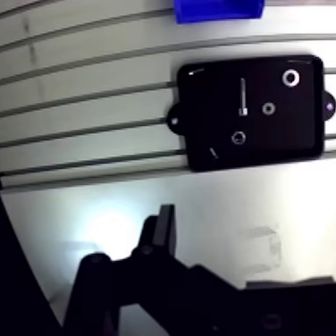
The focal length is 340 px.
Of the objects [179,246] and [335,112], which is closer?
[335,112]

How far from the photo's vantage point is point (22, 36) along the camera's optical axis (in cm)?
44.3

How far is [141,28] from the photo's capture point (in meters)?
0.431

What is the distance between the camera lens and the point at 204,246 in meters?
0.555

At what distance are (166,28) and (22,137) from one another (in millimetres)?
279

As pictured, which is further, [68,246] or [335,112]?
[68,246]

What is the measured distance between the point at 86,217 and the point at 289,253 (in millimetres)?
346

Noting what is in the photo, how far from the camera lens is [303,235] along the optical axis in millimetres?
533

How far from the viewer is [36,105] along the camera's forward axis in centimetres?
49.3

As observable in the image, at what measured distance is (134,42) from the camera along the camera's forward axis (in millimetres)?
439

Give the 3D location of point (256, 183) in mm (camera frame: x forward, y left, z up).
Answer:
(501, -131, -23)

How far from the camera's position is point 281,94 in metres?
0.447

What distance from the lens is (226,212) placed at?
0.524 m

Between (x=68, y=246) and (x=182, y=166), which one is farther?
(x=68, y=246)

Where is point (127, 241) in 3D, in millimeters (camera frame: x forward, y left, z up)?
(558, 68, -120)

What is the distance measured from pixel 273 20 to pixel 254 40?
3.8 centimetres

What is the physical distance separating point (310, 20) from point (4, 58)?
0.445 meters
